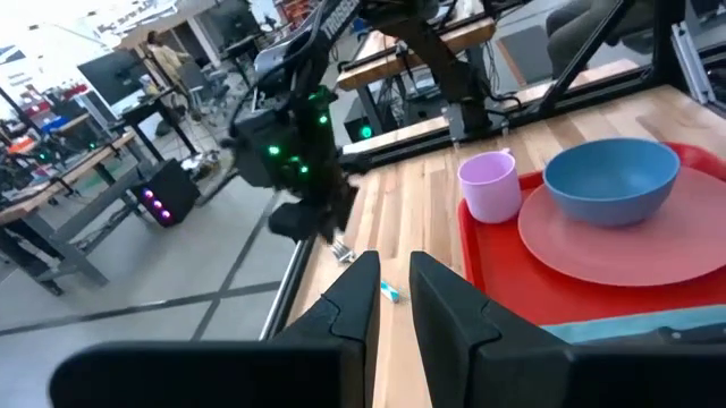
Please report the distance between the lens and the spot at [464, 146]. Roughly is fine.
84 cm, roughly.
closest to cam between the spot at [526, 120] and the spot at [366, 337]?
The spot at [366, 337].
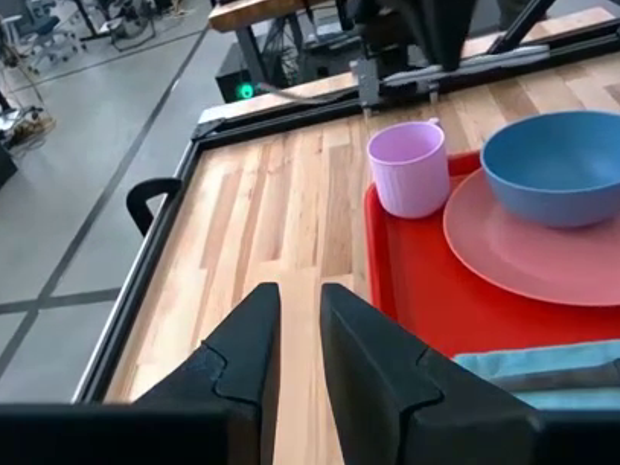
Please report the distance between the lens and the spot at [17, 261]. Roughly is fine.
253 cm, roughly.
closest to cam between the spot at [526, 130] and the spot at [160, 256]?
The spot at [526, 130].
